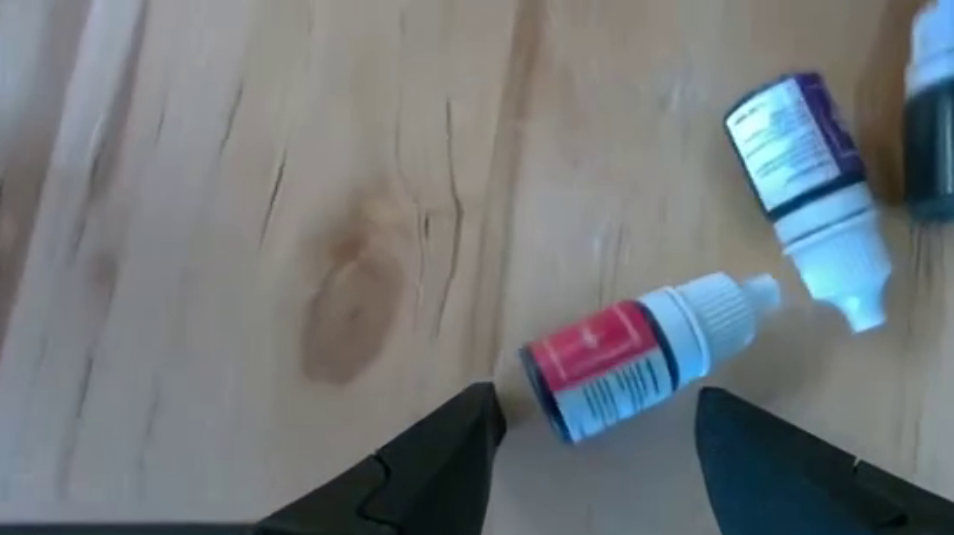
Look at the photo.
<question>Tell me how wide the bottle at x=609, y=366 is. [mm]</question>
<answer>16</answer>
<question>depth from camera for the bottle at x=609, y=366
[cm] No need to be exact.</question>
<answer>9</answer>
